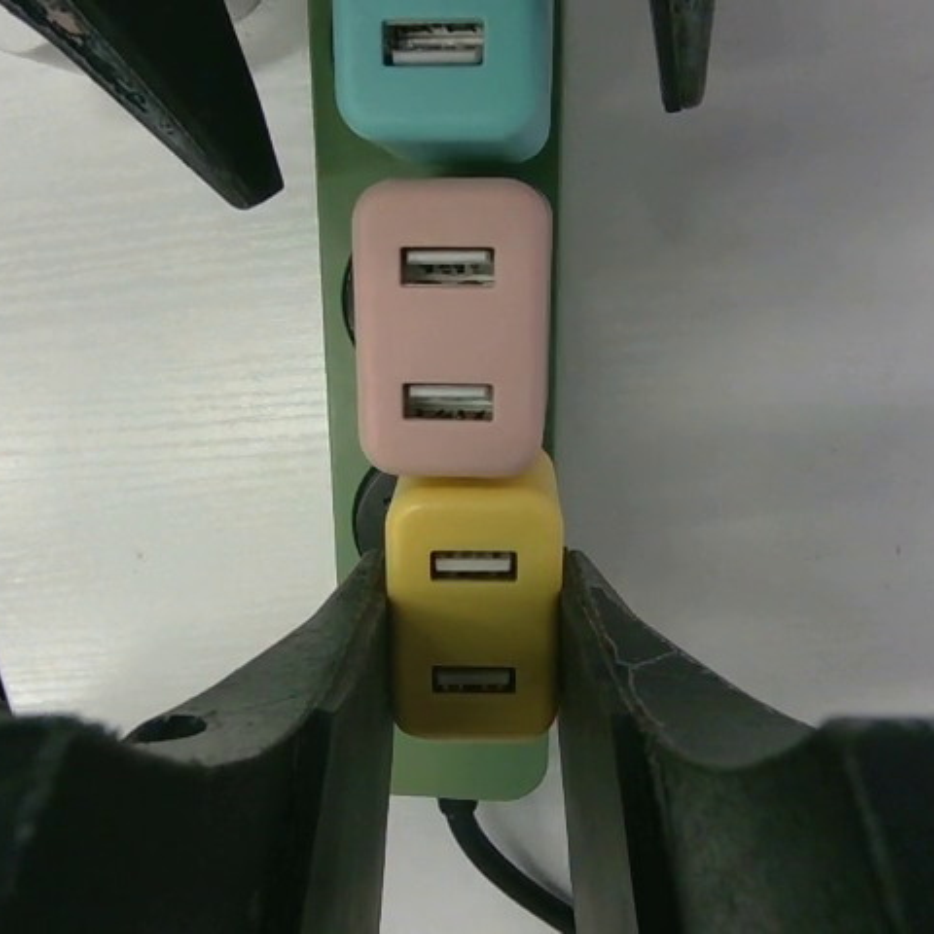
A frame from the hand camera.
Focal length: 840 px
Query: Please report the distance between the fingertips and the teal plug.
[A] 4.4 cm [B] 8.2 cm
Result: B
